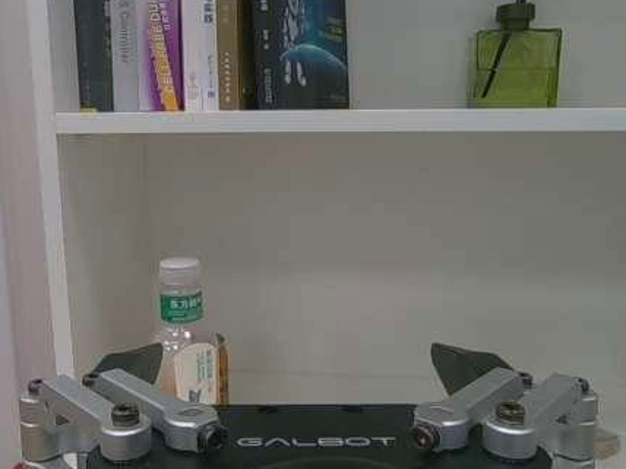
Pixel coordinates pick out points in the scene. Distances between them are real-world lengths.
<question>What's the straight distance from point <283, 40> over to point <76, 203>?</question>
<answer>24.8 cm</answer>
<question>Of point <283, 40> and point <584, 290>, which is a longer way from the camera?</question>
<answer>point <584, 290></answer>
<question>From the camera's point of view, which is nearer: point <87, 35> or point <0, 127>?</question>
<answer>point <87, 35></answer>
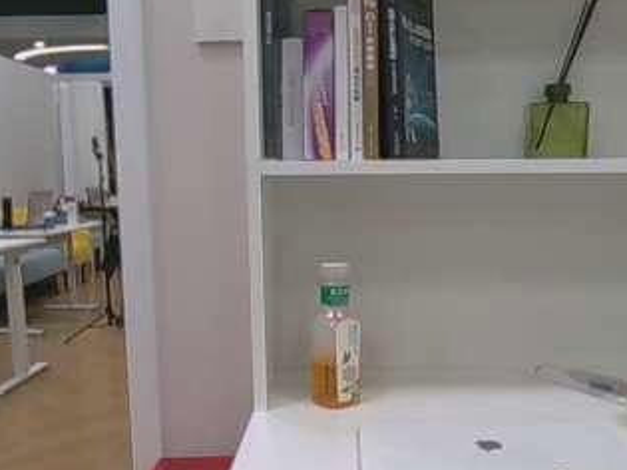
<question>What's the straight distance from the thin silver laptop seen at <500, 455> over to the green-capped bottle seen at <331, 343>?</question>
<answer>29.9 cm</answer>
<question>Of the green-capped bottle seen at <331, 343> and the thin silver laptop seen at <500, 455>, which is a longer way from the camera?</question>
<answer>the green-capped bottle</answer>
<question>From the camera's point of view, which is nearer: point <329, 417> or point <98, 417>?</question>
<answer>point <329, 417></answer>
